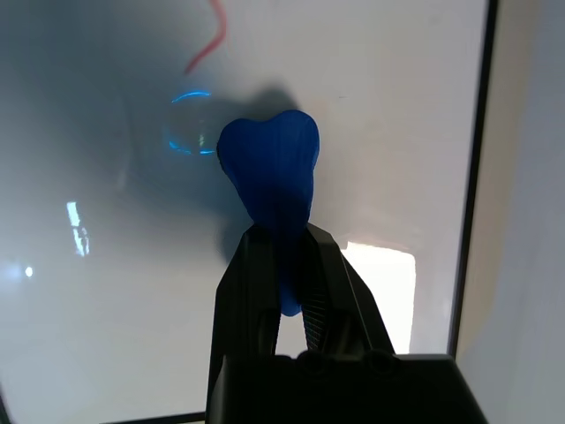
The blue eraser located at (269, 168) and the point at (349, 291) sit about 0.052 m from each other.
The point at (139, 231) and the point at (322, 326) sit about 0.094 m from each other.
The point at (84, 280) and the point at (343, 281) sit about 0.117 m from each other.
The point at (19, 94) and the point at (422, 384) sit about 0.150 m from each other.
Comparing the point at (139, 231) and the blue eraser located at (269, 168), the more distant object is the point at (139, 231).
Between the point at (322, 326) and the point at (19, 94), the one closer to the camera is the point at (322, 326).
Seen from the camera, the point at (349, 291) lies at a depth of 0.098 m.
